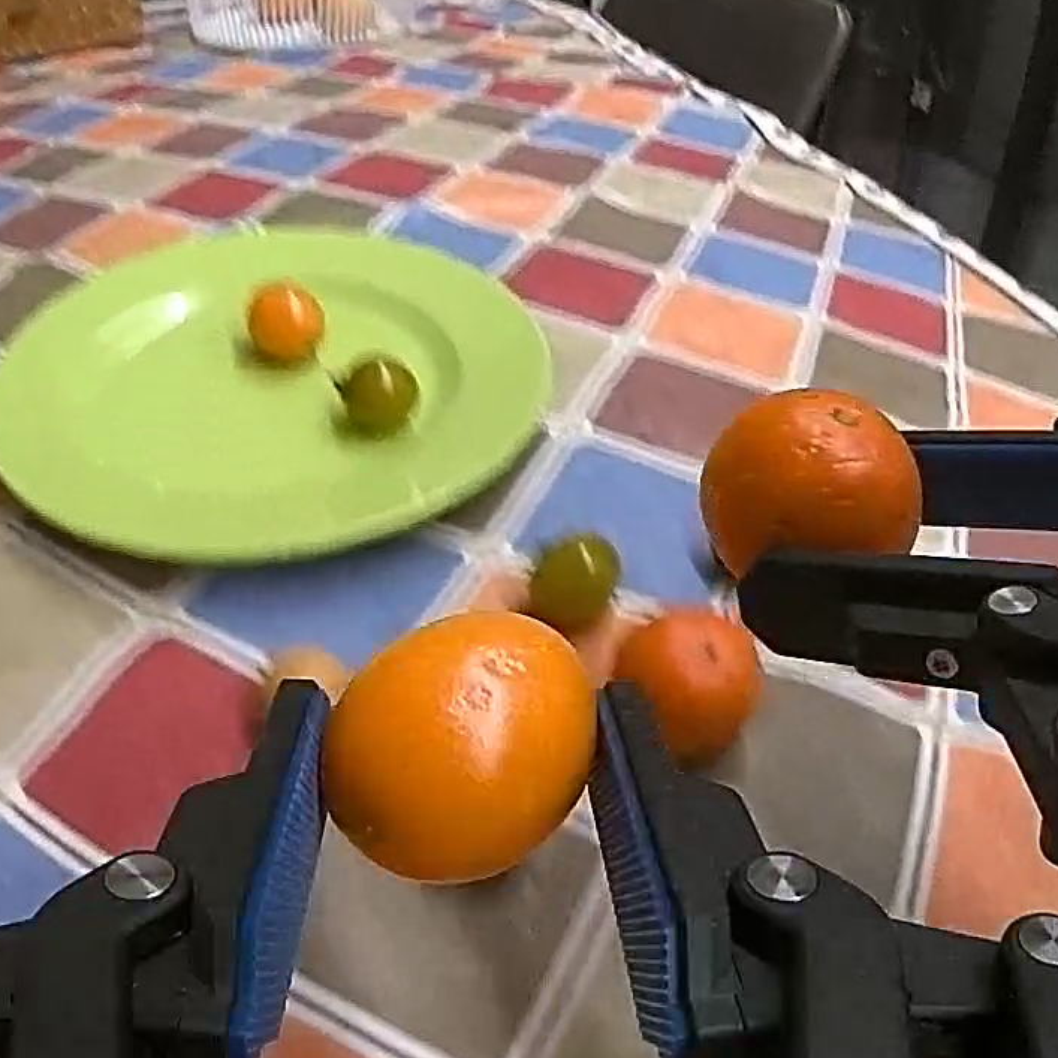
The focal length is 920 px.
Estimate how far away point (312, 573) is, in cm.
28.6
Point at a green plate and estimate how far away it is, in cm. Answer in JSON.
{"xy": [132, 418], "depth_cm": 33.8}
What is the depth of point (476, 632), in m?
0.11
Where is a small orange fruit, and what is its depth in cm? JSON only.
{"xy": [455, 754], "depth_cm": 10.2}
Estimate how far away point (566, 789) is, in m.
0.11
